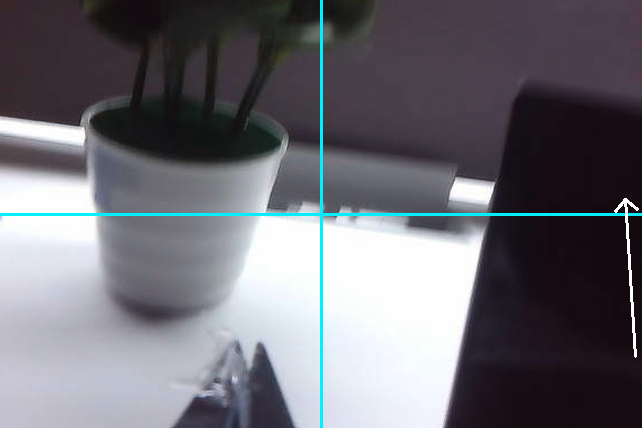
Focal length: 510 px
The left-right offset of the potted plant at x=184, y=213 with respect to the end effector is 72 mm left.
